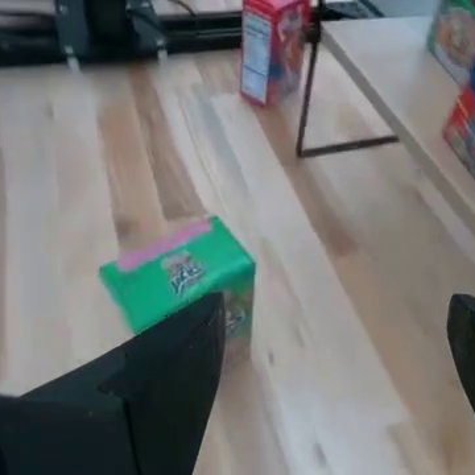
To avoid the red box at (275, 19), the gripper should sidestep right.
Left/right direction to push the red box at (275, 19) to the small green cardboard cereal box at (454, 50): right.
